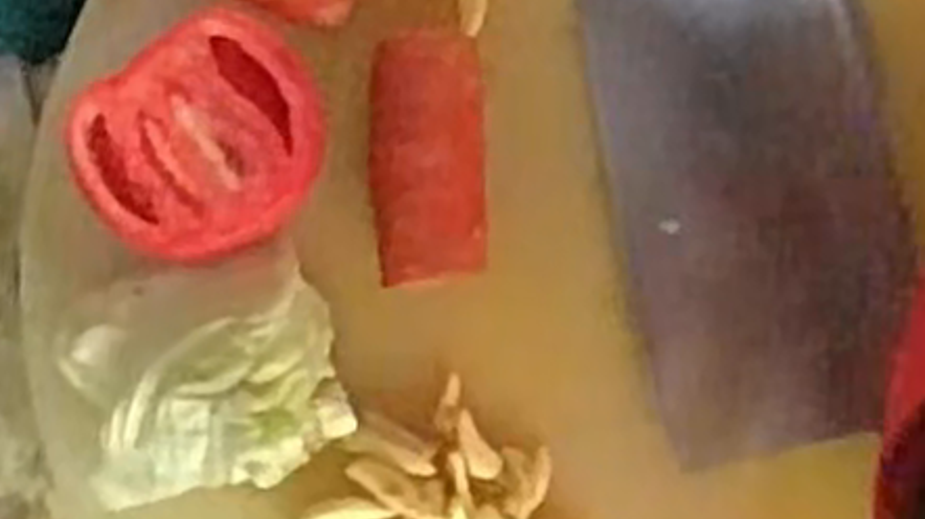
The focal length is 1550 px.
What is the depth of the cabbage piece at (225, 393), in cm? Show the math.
Edge pixels: (62, 380), (330, 314)
True size ≈ 9.0 cm
Size in the image = √((330 - 62)² + (380 - 314)²) = 276 px
Distance from the camera = focal length · true size / size in the image = 1550 · 9.0 / 276 = 50.5 cm
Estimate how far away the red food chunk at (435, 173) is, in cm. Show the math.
Edge pixels: (423, 29), (430, 282)
True size ≈ 8.4 cm
Size in the image = √((430 - 423)² + (282 - 29)²) = 253 px
Distance from the camera = focal length · true size / size in the image = 1550 · 8.4 / 253 = 51.5 cm
